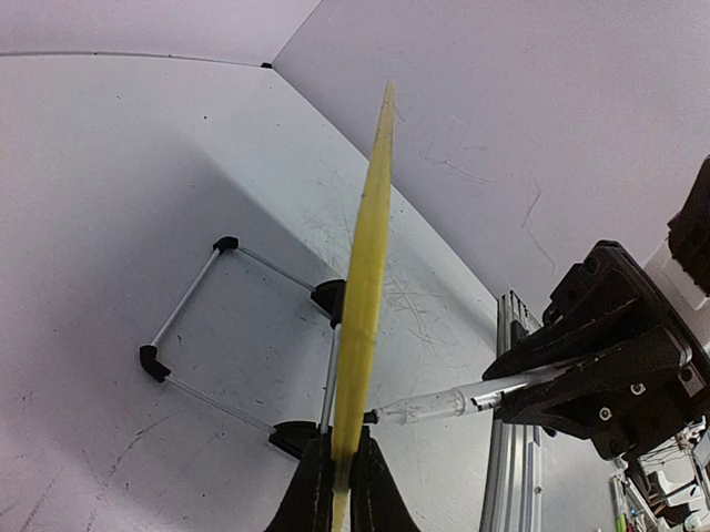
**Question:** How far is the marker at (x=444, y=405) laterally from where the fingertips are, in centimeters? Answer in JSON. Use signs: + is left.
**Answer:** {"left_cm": -3}

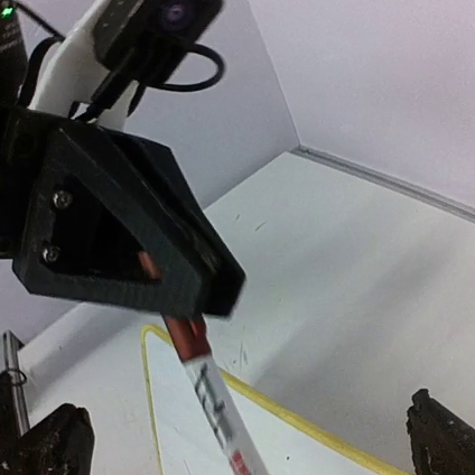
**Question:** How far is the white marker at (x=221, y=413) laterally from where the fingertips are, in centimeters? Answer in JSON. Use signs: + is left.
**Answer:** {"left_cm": 1}

